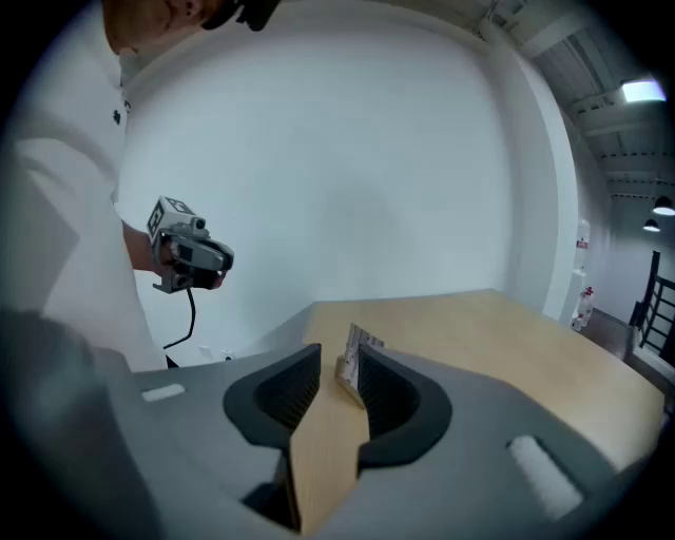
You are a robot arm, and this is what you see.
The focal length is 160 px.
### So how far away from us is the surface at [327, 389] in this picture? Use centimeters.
around 29.2 centimeters

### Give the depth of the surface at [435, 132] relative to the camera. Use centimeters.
around 51.0 centimeters

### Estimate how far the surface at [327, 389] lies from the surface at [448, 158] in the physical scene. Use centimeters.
around 93.6 centimeters

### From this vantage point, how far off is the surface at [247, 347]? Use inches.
around 30.0 inches

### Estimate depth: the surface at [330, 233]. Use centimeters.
around 62.0 centimeters

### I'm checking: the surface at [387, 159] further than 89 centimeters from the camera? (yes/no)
no

